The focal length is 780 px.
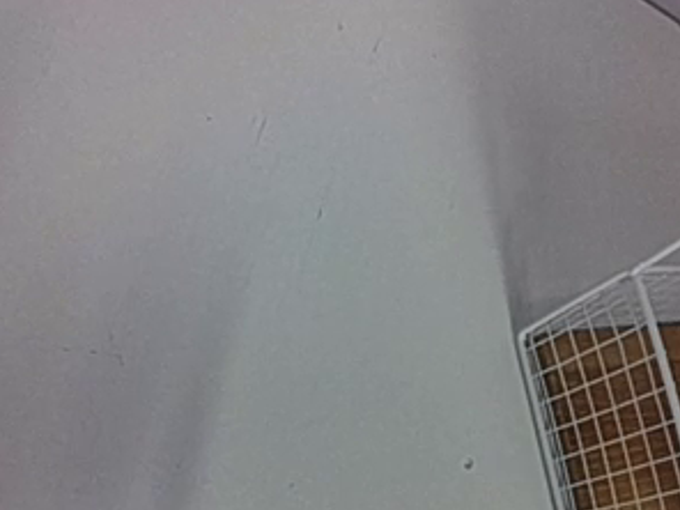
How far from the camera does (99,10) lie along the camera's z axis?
1.120ft

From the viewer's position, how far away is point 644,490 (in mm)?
332

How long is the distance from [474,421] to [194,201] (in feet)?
0.493

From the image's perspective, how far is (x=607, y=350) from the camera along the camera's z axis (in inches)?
14.16

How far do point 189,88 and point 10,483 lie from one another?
18.3cm

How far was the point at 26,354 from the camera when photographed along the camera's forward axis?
268 millimetres

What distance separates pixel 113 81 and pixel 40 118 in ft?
0.122

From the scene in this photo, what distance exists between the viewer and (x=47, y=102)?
312 mm

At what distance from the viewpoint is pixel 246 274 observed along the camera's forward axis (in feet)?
1.031

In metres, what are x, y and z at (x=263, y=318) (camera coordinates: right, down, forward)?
(-0.031, 0.025, 0.310)

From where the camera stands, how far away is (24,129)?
30.4cm

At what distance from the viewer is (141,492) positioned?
10.33 inches

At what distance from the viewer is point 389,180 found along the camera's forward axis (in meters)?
0.362

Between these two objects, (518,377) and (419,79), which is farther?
(419,79)

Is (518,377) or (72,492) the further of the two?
(518,377)

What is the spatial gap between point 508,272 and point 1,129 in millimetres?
238

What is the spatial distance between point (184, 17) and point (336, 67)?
78 millimetres

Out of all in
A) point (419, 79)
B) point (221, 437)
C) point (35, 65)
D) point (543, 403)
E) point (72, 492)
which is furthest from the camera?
point (419, 79)

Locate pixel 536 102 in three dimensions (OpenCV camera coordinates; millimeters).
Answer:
(108, -88, 427)

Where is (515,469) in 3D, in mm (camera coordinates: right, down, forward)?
(76, 93, 324)

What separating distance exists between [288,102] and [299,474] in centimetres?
16.9

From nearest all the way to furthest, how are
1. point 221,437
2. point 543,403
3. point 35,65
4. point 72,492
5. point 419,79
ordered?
point 72,492 → point 221,437 → point 35,65 → point 543,403 → point 419,79

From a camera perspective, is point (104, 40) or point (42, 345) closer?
point (42, 345)
